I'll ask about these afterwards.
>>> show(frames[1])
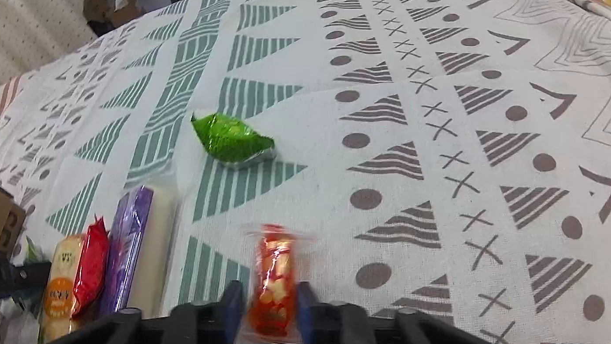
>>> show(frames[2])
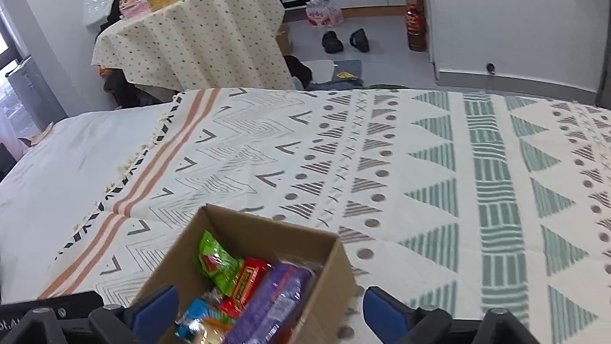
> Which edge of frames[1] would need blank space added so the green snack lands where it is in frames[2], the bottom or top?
Top.
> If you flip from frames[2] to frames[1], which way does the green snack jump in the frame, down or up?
Up.
